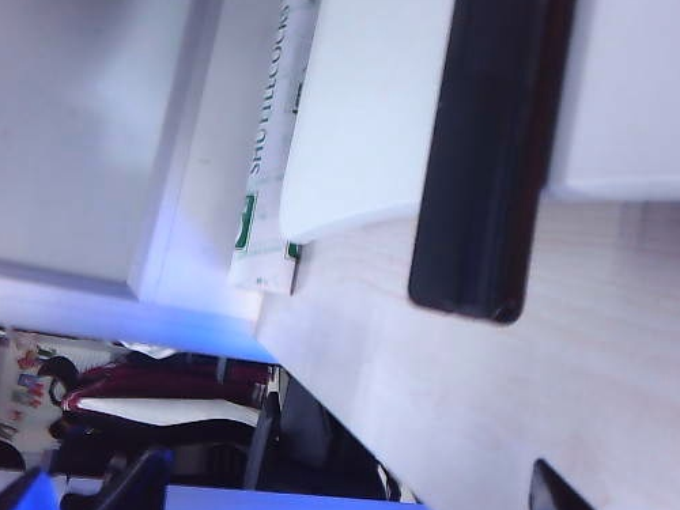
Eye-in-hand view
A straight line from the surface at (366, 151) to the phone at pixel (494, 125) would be 6.2 in long.
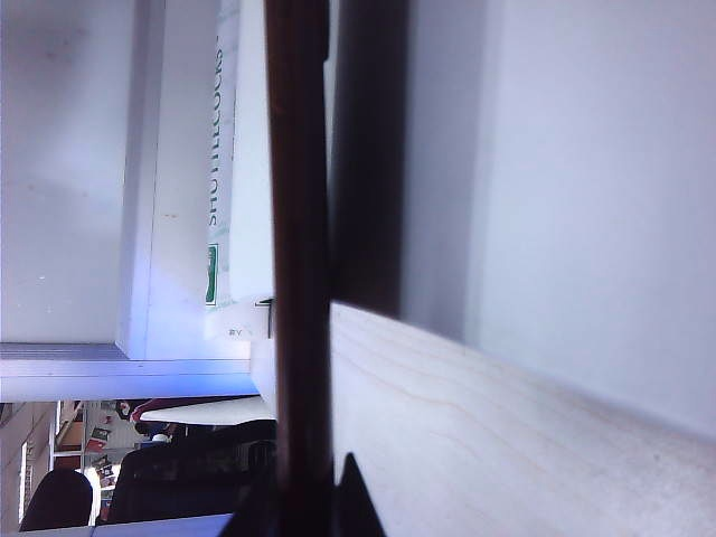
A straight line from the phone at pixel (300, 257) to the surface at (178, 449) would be 61.3 in long.
